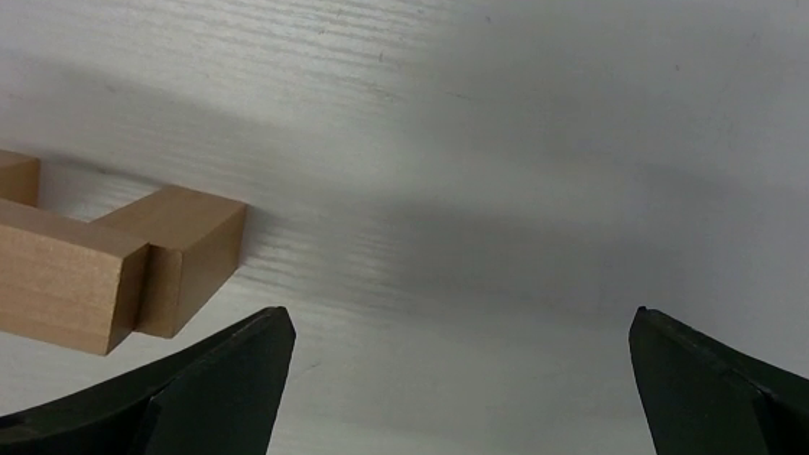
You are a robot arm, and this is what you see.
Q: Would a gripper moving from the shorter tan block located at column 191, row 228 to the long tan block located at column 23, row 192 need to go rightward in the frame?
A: No
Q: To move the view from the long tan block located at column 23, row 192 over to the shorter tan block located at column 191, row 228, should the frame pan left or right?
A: Right
